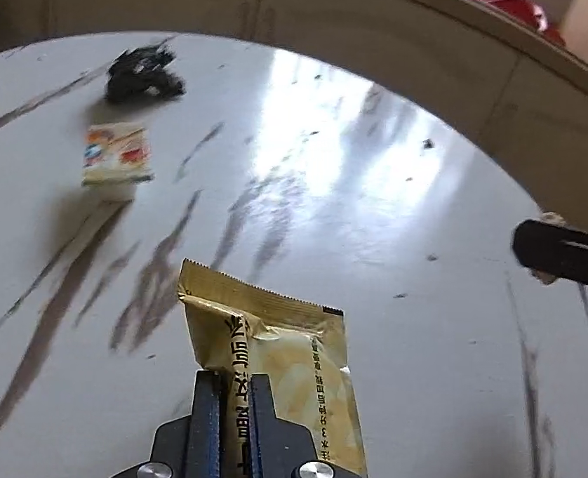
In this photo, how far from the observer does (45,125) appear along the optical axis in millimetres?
269

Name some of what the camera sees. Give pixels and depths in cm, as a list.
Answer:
- small printed packet (119, 156): 23.0 cm
- gold snack wrapper (284, 342): 13.5 cm
- crumpled black bag (144, 72): 30.0 cm
- round white marbled table (368, 181): 30.3 cm

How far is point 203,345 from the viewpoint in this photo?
0.424 ft

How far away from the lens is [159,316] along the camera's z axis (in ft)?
0.61

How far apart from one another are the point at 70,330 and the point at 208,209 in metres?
0.10

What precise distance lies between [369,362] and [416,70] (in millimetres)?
605

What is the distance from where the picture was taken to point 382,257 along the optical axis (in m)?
0.25

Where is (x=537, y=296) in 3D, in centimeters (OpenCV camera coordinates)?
(16.1, 3.4, 26.7)

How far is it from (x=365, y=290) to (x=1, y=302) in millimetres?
176

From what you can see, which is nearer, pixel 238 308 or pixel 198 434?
pixel 198 434

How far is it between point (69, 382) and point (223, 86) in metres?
0.27

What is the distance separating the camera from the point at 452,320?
231 millimetres

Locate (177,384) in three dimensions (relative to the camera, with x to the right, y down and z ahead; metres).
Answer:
(-0.045, 0.057, 0.167)

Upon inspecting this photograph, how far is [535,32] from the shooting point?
0.63 m

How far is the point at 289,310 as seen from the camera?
0.461 feet

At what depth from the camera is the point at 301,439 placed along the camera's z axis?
0.09 meters

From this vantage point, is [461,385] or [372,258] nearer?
[461,385]

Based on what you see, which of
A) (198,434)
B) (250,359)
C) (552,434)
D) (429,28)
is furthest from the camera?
(429,28)
